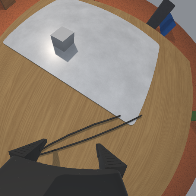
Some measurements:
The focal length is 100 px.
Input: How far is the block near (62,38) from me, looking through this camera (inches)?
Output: The distance from the camera to the block near (62,38) is 5.7 in.
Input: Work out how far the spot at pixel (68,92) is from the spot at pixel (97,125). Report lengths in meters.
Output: The distance of the spot at pixel (68,92) from the spot at pixel (97,125) is about 0.073 m.
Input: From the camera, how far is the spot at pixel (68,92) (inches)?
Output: From the viewpoint of this photo, the spot at pixel (68,92) is 6.5 in away.
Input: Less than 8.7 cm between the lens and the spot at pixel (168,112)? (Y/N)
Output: N
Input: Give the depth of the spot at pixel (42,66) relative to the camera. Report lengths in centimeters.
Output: Along the camera's viewing axis, the spot at pixel (42,66) is 16.0 cm out.
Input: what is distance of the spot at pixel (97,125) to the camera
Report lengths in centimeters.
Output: Along the camera's viewing axis, the spot at pixel (97,125) is 16.6 cm out.
